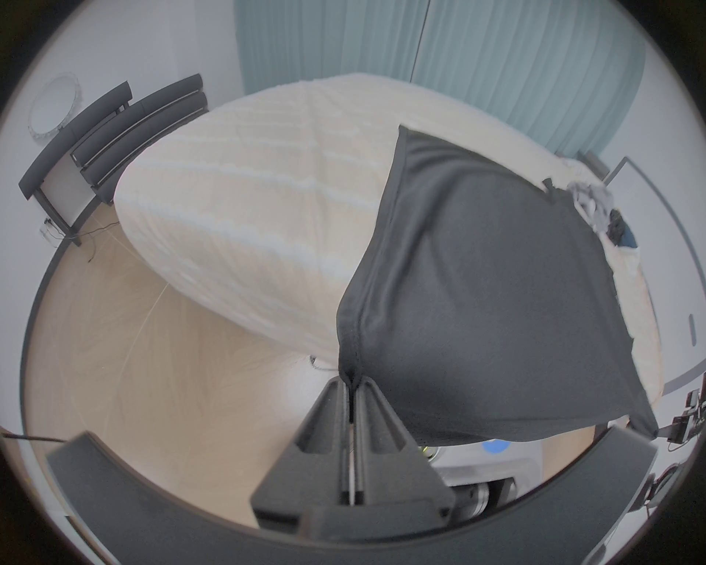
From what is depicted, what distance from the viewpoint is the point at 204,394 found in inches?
16.28

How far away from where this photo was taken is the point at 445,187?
19.5 centimetres

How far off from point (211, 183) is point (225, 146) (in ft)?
0.338

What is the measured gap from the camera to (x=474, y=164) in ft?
0.786

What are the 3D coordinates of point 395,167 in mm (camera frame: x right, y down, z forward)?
(54, -144, 213)

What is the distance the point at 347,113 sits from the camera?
12.24 inches

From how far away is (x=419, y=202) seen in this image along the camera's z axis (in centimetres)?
17.5

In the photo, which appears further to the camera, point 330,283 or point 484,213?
point 484,213

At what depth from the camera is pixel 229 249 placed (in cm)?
16.8

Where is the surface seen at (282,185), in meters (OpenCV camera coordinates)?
(-0.075, -0.105, 0.185)

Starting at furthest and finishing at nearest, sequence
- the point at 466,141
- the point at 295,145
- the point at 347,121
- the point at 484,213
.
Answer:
1. the point at 466,141
2. the point at 347,121
3. the point at 295,145
4. the point at 484,213

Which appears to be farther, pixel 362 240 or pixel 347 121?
pixel 347 121

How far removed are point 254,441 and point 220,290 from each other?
0.444 metres

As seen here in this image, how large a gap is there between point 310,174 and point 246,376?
0.528 m

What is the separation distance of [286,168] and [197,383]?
618 millimetres

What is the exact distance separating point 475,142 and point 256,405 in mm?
875

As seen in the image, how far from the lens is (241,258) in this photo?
16.9cm

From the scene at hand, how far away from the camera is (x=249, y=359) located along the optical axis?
480mm

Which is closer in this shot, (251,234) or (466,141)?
(251,234)

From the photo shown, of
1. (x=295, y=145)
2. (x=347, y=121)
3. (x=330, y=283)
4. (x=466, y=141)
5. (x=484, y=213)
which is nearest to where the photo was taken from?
(x=330, y=283)

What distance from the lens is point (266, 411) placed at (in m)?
0.424

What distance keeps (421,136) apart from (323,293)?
0.325m

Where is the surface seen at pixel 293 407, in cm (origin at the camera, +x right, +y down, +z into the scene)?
(-15.7, 33.2, 44.1)
